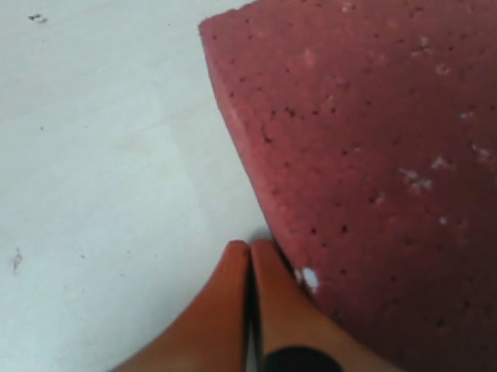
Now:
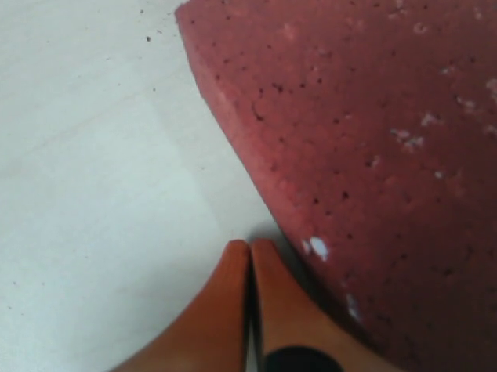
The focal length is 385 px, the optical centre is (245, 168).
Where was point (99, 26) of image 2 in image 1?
hidden
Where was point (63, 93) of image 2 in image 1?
[182, 81]
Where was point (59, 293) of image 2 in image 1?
[171, 270]
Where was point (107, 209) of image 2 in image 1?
[218, 195]
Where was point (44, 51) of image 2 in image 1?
[165, 40]
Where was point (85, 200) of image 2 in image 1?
[198, 184]
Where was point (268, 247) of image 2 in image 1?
on the gripper
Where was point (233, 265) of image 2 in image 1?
on the gripper
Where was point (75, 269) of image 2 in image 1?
[187, 248]
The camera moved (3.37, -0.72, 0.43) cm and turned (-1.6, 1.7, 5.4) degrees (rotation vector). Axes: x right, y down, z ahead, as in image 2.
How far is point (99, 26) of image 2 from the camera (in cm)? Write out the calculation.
Match in image 1: hidden, so can't triangulate
Depth ~ 14.5 cm
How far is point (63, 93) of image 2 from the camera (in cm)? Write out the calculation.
Match in image 1: (182, 81)
Lens distortion: small
With the camera's turn undone = (182, 81) rotated by (1.6, -1.7, -5.4) degrees = (161, 76)
Disparity in x = 161 - 63 = 98 px
Pixels from centre = 161 - 245 = -84 px
Depth = (focal length * move right - pixels from centre * move ahead) / disparity = (385 * 3.37 - (-84) * 0.43) / 98 = (1297.45 - (-36.12)) / 98 = 1333.57 / 98 = 13.6 cm
